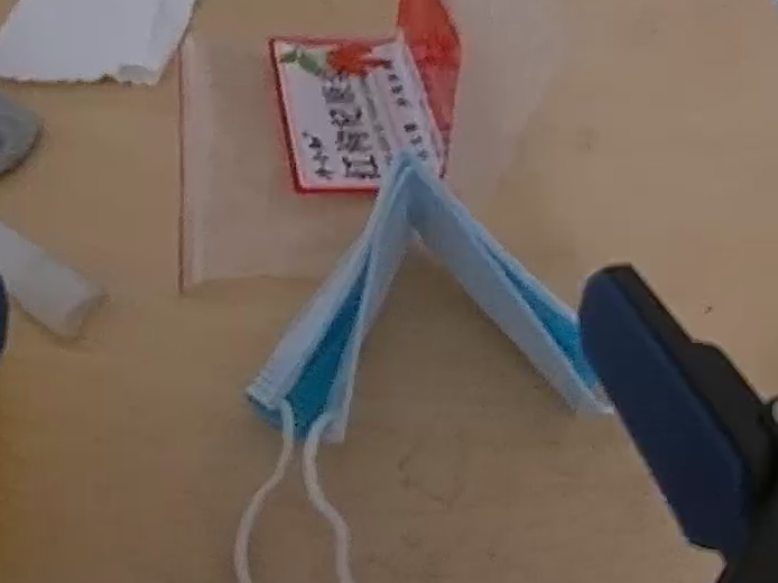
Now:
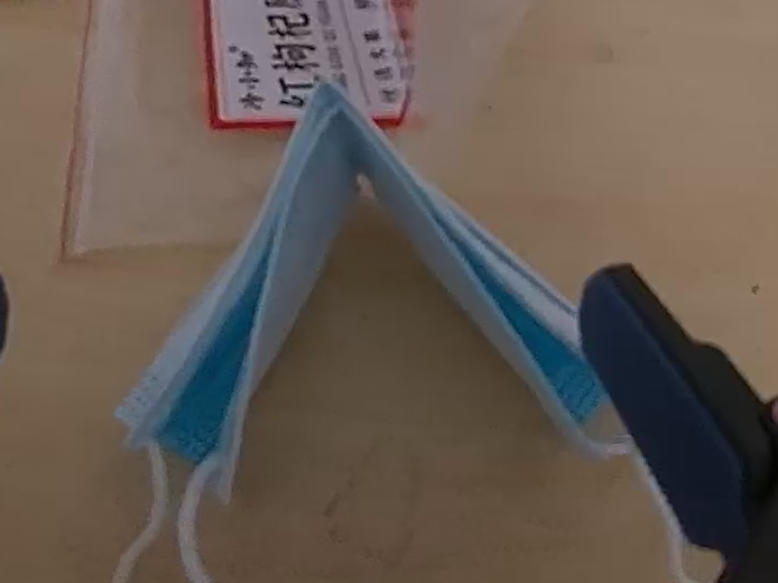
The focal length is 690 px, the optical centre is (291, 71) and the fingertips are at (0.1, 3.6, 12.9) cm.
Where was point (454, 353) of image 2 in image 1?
[488, 352]
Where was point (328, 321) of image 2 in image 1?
[389, 334]
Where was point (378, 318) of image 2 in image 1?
[426, 332]
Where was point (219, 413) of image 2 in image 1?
[326, 386]
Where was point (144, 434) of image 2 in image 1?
[277, 398]
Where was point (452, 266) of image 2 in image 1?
[499, 290]
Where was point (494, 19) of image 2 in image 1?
[520, 111]
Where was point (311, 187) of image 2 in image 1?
[392, 228]
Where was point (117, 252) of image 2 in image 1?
[225, 285]
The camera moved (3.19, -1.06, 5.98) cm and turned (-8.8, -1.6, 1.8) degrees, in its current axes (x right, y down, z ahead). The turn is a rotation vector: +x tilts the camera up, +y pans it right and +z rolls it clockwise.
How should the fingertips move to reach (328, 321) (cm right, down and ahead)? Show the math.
In image 1: (389, 334)
Lens distortion: noticeable, but triangulation still works here
With the camera's turn undone = (389, 334) rotated by (8.8, 1.6, -1.8) degrees = (410, 216)
Parallax in y = 216 - 321 = -105 px
Pixels from centre = 216 - 71 = 145 px
Depth = (focal length · move down - pixels from centre · move ahead) / parallax = (690 · (-1.06) - 145 · 5.98) / (-105) = (-731.4 - 867.1) / (-105) = -1598.5 / (-105) = 15.2 cm
Right of the camera ≈ 0.9 cm
Down from the camera ≈ 5.8 cm
From the fingertips = (right, down, depth) - fingertips = (0.9, 5.8, 15.2) - (0.1, 3.6, 12.9) = (0.8, 2.2, 2.3) cm
If I closed now, would that point be between the fingertips? no
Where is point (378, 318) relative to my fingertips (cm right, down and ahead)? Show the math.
In image 1: (426, 332)
Lens distortion: noticeable, but triangulation still works here
With the camera's turn undone = (426, 332) rotated by (8.8, 1.6, -1.8) degrees = (446, 213)
Parallax in y = 213 - 318 = -105 px
Pixels from centre = 213 - 71 = 142 px
Depth = (focal length · move down - pixels from centre · move ahead) / parallax = (690 · (-1.06) - 142 · 5.98) / (-105) = (-731.4 - 849.16) / (-105) = -1580.56 / (-105) = 15.1 cm
Right of the camera ≈ 2.0 cm
Down from the camera ≈ 5.7 cm
From the fingertips = (right, down, depth) - fingertips = (2.0, 5.7, 15.1) - (0.1, 3.6, 12.9) = (1.9, 2.1, 2.2) cm
If I closed now, would that point be between the fingertips? no
